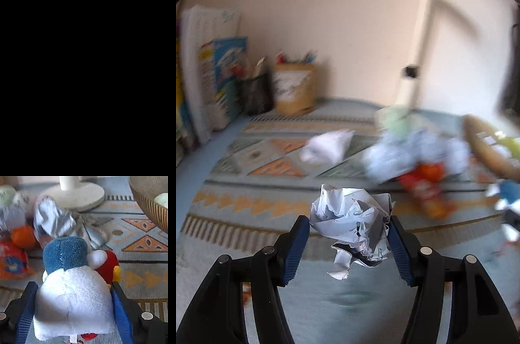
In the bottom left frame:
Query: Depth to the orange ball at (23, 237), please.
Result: Looks like 21.2 centimetres.
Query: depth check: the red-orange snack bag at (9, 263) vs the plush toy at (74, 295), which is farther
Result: the red-orange snack bag
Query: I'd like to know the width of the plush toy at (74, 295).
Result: Looks like 4.8 centimetres.
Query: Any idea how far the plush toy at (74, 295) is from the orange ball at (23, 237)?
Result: 13.9 centimetres
